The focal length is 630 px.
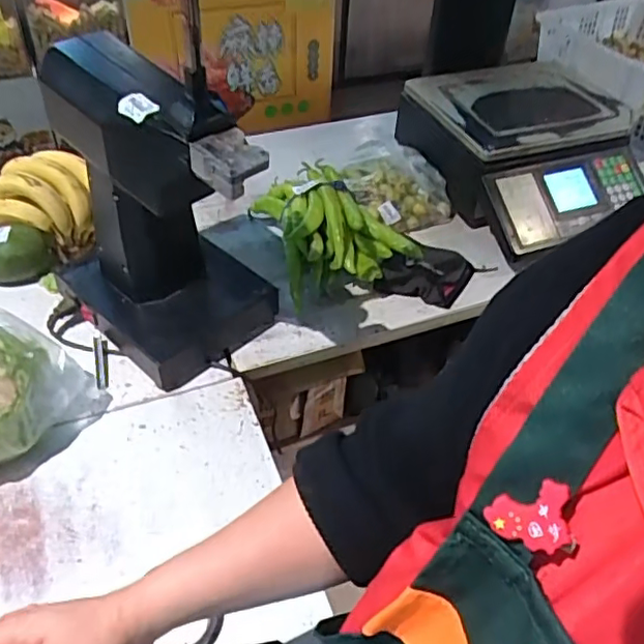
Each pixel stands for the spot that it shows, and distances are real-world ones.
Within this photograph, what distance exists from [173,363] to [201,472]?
15.8cm

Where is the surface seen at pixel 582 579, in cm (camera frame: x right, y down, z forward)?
(9.6, 9.5, 23.0)

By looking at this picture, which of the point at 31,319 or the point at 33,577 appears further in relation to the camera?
the point at 31,319

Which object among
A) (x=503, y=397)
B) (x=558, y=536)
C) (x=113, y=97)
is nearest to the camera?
(x=558, y=536)

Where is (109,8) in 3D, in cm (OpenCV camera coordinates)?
(-68.0, -100.1, 199.9)

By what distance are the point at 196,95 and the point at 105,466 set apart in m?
0.442

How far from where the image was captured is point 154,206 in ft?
2.400

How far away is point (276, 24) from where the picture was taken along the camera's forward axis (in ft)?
7.156

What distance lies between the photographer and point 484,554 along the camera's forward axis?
258mm

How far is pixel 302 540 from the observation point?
1.418 feet

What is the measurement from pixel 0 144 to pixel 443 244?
6.933ft

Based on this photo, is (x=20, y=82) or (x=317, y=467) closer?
(x=317, y=467)

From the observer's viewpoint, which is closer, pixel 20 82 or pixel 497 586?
pixel 497 586

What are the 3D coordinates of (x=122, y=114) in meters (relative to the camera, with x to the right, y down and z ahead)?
(-0.210, -0.219, 0.660)

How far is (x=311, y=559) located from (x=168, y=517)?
0.330 metres

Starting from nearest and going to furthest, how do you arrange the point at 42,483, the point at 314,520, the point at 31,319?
the point at 314,520 < the point at 42,483 < the point at 31,319

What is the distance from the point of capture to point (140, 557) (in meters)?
0.680

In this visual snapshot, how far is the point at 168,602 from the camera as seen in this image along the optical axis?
43.2 centimetres

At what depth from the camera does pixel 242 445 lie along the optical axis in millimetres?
783

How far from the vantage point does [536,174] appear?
0.982 m

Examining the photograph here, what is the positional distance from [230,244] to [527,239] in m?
0.490

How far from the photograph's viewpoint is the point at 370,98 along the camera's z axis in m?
2.136

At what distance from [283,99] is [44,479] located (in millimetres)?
2034
